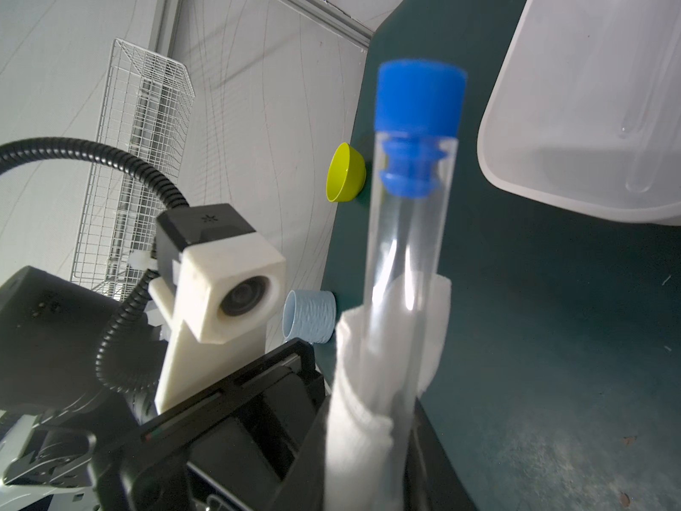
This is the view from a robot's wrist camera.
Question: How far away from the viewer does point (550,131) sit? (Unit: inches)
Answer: Maybe 8.9 inches.

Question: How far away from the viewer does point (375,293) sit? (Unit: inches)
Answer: Maybe 2.8 inches.

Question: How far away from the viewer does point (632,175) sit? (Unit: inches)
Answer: Maybe 7.0 inches.

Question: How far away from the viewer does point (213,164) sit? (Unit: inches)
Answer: Maybe 24.2 inches.

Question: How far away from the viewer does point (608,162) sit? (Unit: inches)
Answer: Maybe 7.5 inches.

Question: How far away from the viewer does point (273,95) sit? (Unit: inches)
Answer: Maybe 24.9 inches.

